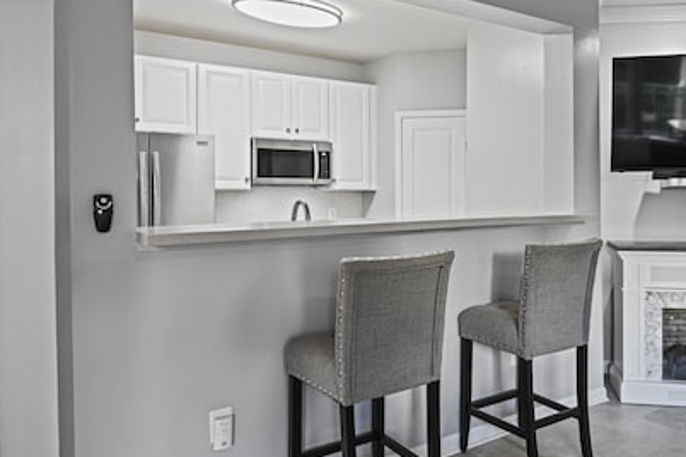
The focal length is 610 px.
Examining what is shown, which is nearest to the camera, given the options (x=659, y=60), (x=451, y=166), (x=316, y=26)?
(x=659, y=60)

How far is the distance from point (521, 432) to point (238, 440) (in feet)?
3.89

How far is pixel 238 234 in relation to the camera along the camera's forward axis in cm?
226

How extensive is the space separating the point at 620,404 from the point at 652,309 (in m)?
0.61

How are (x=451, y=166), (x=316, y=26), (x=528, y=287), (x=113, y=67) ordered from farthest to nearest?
(x=451, y=166)
(x=316, y=26)
(x=528, y=287)
(x=113, y=67)

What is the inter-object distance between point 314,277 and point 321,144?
10.3 feet

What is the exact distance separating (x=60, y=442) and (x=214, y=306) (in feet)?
2.03

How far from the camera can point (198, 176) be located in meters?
4.74

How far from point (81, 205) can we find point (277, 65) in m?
3.70

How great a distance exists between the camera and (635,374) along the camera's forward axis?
3.53 metres

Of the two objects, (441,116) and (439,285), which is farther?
(441,116)

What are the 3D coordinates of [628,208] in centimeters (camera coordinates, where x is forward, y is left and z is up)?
(405, -200, 14)

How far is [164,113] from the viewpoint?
476cm

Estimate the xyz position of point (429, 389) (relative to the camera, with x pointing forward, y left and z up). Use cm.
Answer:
(230, -33, -61)

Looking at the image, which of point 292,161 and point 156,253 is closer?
point 156,253

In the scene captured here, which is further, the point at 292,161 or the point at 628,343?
the point at 292,161

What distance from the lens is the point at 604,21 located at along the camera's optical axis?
4.02 m

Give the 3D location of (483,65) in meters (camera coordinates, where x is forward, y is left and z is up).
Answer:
(4.05, -0.97, 1.12)

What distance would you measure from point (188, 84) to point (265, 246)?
286cm

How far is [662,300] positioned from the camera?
11.3 feet

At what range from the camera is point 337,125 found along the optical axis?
18.2 feet

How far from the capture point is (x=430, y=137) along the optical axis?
537 centimetres

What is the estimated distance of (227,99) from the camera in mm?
5027
